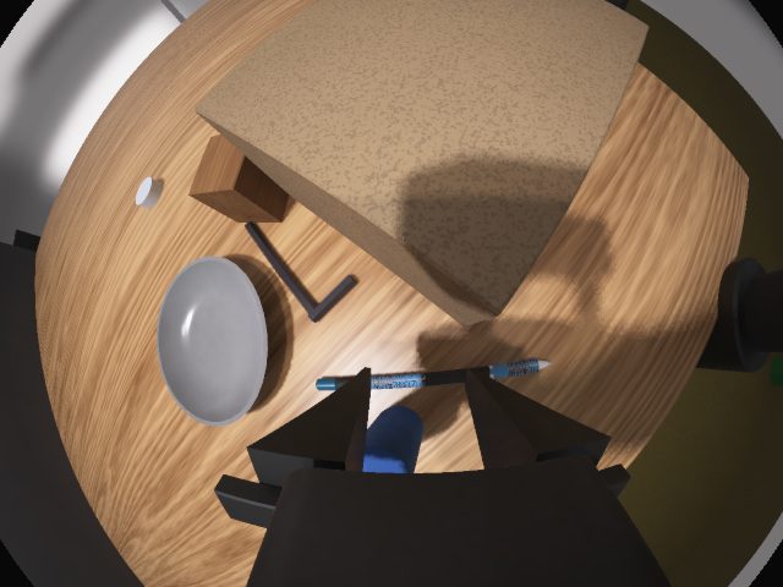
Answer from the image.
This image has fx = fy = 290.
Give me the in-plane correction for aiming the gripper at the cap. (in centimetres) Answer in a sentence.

I'd say 25.1 cm left and 10.3 cm up.

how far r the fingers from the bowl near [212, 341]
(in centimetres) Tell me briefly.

Approximately 15.1 cm.

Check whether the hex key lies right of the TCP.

no

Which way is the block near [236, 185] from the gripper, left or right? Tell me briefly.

Left.

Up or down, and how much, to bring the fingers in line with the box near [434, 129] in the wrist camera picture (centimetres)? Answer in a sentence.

Shift 7.9 cm up to line up.

